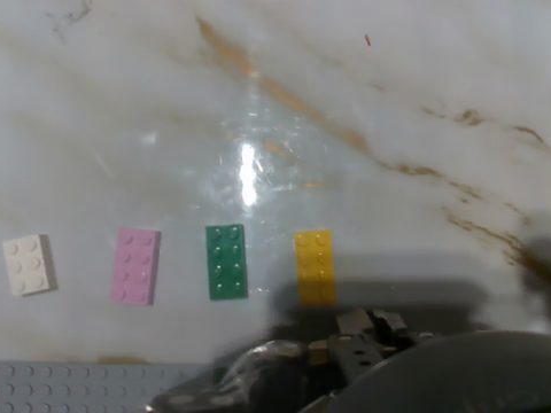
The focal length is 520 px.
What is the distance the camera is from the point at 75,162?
0.233m

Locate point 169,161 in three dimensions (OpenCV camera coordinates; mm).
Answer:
(-48, -20, 233)

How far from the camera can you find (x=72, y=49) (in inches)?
9.27

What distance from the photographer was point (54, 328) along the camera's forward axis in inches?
9.00

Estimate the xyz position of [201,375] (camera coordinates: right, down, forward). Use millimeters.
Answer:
(-32, 74, 226)

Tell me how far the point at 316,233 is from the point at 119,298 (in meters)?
0.088

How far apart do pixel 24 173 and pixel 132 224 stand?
5.3 cm

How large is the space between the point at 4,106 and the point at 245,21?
11.4cm

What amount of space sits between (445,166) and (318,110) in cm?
6.3

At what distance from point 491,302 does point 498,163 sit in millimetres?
62

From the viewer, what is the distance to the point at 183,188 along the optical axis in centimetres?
23.3

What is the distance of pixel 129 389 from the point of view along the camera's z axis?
226 millimetres

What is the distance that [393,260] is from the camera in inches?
9.15

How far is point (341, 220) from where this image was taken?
0.233m

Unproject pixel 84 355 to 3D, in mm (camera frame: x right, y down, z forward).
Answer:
(-84, 65, 228)

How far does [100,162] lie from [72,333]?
3.00 inches

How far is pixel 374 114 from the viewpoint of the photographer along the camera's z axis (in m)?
0.236

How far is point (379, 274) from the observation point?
232 mm
